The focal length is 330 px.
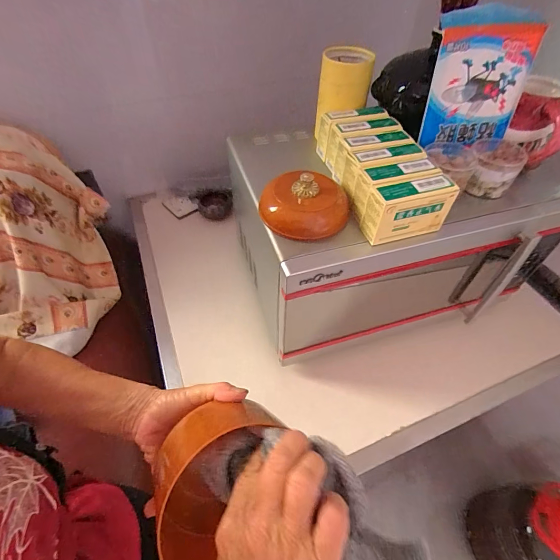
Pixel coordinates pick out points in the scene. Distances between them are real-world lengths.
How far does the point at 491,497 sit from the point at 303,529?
3.222ft

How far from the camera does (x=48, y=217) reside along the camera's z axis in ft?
2.109

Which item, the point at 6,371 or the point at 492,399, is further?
the point at 492,399

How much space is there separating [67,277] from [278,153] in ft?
1.634

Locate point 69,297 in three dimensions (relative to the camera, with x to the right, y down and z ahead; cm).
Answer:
(-43.2, 3.6, 68.3)

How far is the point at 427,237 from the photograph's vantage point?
46.1cm

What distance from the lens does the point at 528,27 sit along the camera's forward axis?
434mm

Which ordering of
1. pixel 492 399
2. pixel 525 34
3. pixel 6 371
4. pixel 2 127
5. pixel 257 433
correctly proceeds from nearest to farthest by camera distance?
1. pixel 257 433
2. pixel 6 371
3. pixel 525 34
4. pixel 492 399
5. pixel 2 127

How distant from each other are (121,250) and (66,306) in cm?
37.9

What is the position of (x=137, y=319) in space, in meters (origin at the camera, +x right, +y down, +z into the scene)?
(-0.365, 0.101, 0.854)

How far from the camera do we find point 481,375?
64.3 centimetres

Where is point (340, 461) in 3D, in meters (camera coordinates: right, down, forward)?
(0.043, 0.130, 0.238)

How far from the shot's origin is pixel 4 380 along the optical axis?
334mm

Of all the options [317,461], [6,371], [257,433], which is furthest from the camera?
[6,371]

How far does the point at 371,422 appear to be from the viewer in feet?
1.905

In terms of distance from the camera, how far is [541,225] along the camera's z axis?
511mm

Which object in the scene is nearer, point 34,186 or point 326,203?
point 326,203

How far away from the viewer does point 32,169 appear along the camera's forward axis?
0.634 metres

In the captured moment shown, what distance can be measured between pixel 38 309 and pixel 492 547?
117.1cm

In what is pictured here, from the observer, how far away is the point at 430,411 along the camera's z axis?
0.588 meters

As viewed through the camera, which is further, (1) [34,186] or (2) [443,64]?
(1) [34,186]

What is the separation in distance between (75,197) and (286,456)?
717 millimetres

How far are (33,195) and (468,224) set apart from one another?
29.38 inches
